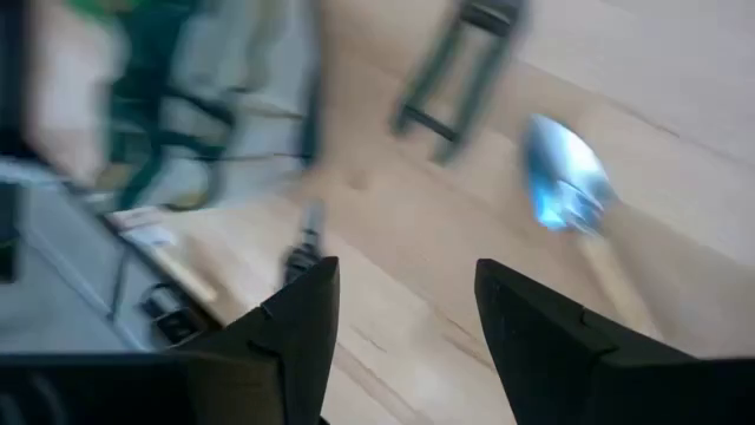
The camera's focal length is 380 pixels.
The wooden-handled trowel on the left side of the tool?
=> No.
How big is the gap between the gripper tips and the trowel handle? Tell me briefly.
=> Around 18.8 cm, I'd say.
The wooden-handled trowel: still ahead of the fingertips after they advance 25 cm in the direction they face?
=> No.
